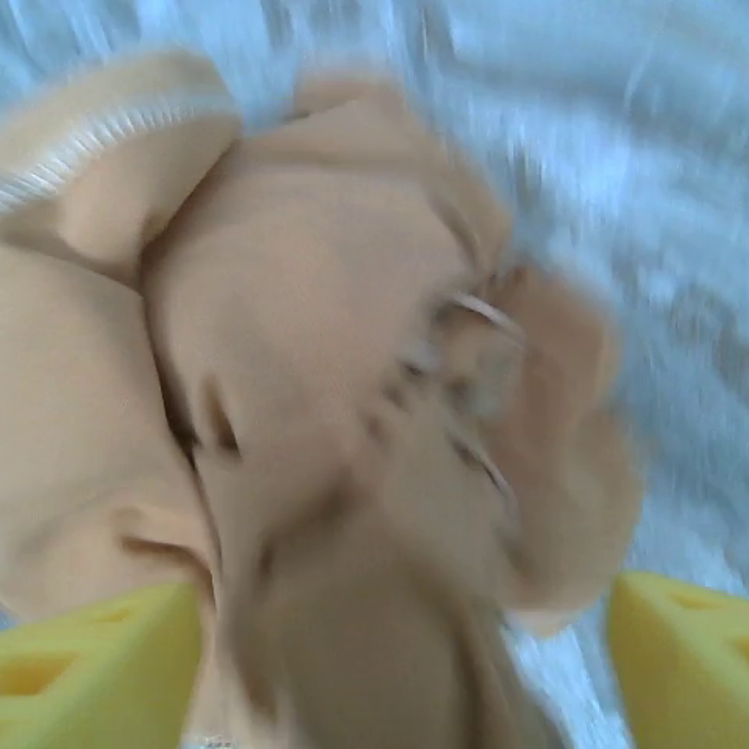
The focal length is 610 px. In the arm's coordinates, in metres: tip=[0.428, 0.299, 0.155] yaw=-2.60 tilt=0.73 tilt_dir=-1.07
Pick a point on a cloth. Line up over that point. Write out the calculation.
Cloth: at (194, 323)
Where the gripper would land: (387, 579)
Gap right in the image ≈ -0.048 m
Gap up in the image ≈ 0.062 m
Image right, in the arm's axes = (cos(yaw), sin(yaw)) = (cos(-2.60), sin(-2.60)) = (-0.857, -0.516)
Image up, in the arm's axes = (-sin(yaw), cos(yaw)) = (0.516, -0.857)
Move = gap right * image right + gap up * image up = -0.048 * (-0.857, -0.516) + 0.062 * (0.516, -0.857) = (0.073, -0.028) m
New position = tip + move = (0.428, 0.299) + (0.073, -0.028) = (0.501, 0.271) m
Length of the move = sqrt(0.073^2 + (-0.028)^2) = 0.078 m
Lined up already (within 0.02 m)? 0.078 >= 0.02, so no
